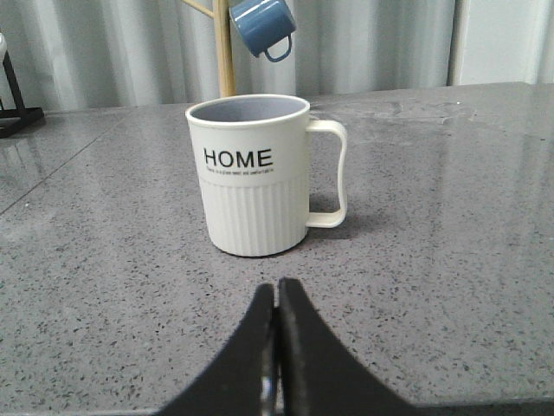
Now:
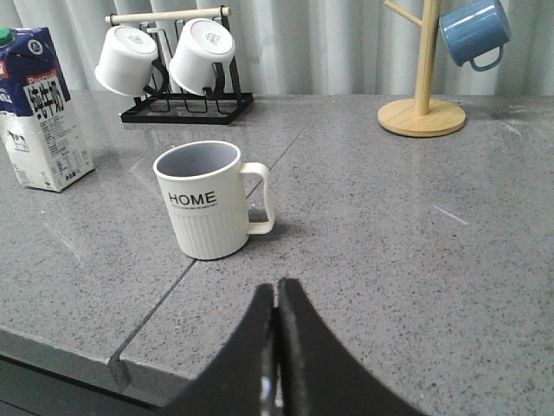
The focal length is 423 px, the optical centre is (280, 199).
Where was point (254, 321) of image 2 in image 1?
on the gripper
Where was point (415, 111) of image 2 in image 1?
hidden
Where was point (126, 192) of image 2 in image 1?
out of view
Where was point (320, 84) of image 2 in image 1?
[127, 98]
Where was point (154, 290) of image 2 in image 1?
out of view
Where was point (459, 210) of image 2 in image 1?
hidden
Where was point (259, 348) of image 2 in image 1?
on the gripper
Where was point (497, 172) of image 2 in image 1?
hidden
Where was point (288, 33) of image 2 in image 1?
[80, 39]
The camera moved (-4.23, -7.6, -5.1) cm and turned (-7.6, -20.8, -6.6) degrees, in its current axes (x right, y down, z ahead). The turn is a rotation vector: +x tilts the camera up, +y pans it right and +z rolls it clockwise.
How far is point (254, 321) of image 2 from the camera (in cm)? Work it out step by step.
Same point in image 1: it moves with the camera, so can't triangulate
Depth ≈ 9.1 cm
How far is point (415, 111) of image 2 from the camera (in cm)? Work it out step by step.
Same point in image 1: hidden, so can't triangulate
Depth ≈ 62.3 cm
